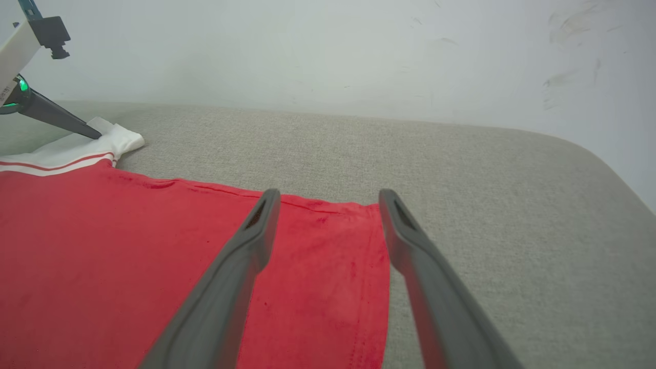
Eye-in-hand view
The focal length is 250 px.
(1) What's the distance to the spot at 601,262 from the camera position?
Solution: Its depth is about 7.3 in.
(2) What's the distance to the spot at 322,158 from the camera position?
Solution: Its depth is about 10.8 in.
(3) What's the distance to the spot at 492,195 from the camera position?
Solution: Its depth is about 9.2 in.
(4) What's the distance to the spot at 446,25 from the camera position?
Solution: Its depth is about 15.5 in.
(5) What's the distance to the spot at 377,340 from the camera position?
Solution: Its depth is about 5.8 in.
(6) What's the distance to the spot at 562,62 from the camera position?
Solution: Its depth is about 15.4 in.
